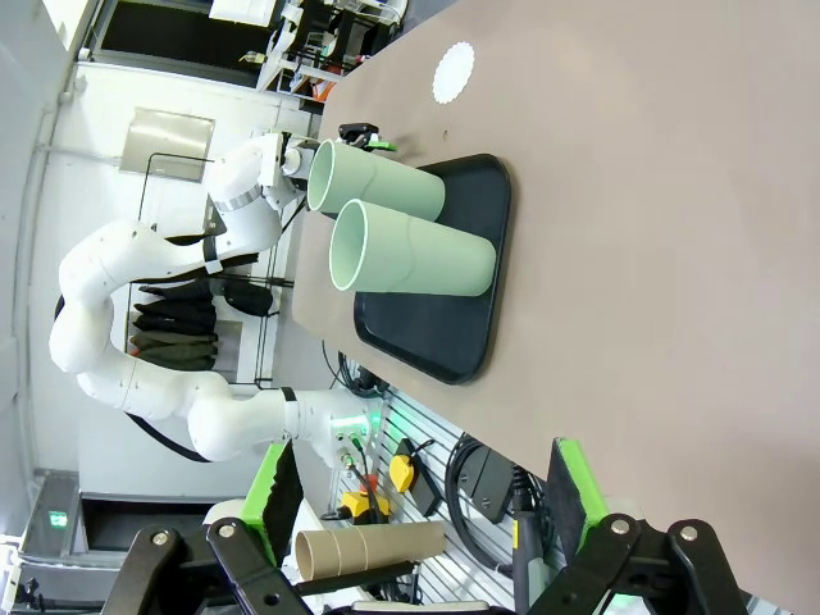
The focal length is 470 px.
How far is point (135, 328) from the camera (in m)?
3.62
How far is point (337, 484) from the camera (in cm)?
113.0
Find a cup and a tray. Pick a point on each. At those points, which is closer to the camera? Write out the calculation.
Cup: pixel (386, 250), depth: about 40.5 cm
Tray: pixel (437, 333), depth: about 56.8 cm
Compare the depths: 40.5 < 56.8
Closer to the camera: cup
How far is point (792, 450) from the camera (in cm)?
21.5
